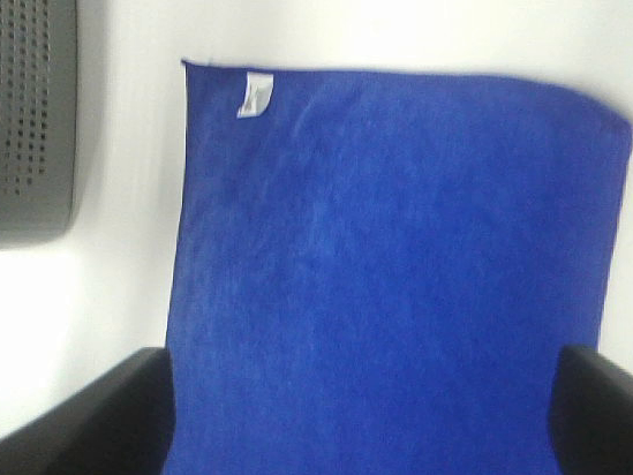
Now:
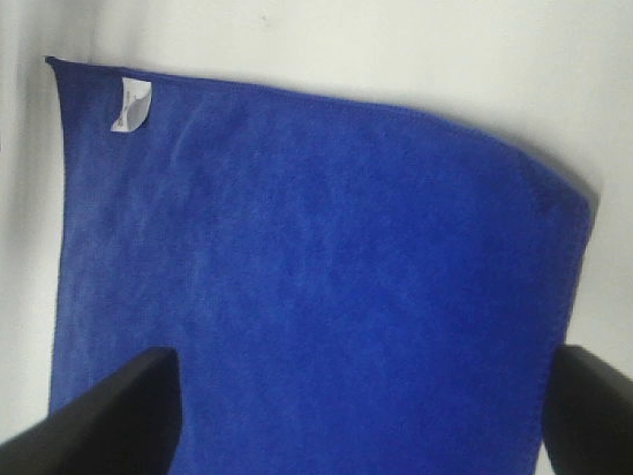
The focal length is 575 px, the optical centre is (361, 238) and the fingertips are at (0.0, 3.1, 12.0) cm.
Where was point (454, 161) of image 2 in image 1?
[533, 107]
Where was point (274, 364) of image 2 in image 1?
[389, 279]
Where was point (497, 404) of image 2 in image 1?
[571, 275]
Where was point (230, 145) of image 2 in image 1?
[345, 119]
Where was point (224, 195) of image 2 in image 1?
[340, 156]
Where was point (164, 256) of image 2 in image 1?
[285, 211]
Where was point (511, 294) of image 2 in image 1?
[579, 196]
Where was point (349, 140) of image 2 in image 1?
[449, 103]
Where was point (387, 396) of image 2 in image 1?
[485, 285]
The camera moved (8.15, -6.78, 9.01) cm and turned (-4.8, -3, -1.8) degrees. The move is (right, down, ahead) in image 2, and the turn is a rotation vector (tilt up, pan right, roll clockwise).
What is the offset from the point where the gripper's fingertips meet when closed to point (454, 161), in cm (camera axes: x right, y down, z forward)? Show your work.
In image 1: (533, 107)
Lens distortion: small
Without the rotation = (533, 107) rotated by (4.8, 3, 1.8) degrees = (576, 59)
Parallax in x = 576 - 454 = 122 px
Pixels from centre = 576 - 361 = 215 px
Depth = (focal length * move right - pixels from centre * move ahead) / parallax = (575 * 8.15 - 215 * 9.01) / 122 = (4686.25 - 1937.15) / 122 = 2749.1 / 122 = 22.5 cm
Right of the camera = (x - centre x) * depth / focal length = (454 - 361) * 22.5 / 575 = 3.6 cm
Down from the camera = (y - centre y) * depth / focal length = (161 - 238) * 22.5 / 575 = -3.0 cm
Offset = (right, down, depth) - fingertips = (3.6, -3.0, 22.5) - (0.0, 3.1, 12.0) = (3.6, -6.1, 10.5) cm
If I closed now, would that point be between the fingertips? no
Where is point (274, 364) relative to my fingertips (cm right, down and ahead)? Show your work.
In image 1: (389, 279)
Lens distortion: small
Without the rotation = (389, 279) rotated by (4.8, 3, 1.8) degrees = (419, 232)
Parallax in x = 419 - 274 = 145 px
Pixels from centre = 419 - 361 = 58 px
Depth = (focal length * move right - pixels from centre * move ahead) / parallax = (575 * 8.15 - 58 * 9.01) / 145 = (4686.25 - 522.58) / 145 = 4163.67 / 145 = 28.7 cm
Right of the camera = (x - centre x) * depth / focal length = (274 - 361) * 28.7 / 575 = -4.3 cm
Down from the camera = (y - centre y) * depth / focal length = (364 - 238) * 28.7 / 575 = 6.3 cm
Offset = (right, down, depth) - fingertips = (-4.3, 6.3, 28.7) - (0.0, 3.1, 12.0) = (-4.3, 3.2, 16.7) cm
If I closed now, would that point be between the fingertips? no
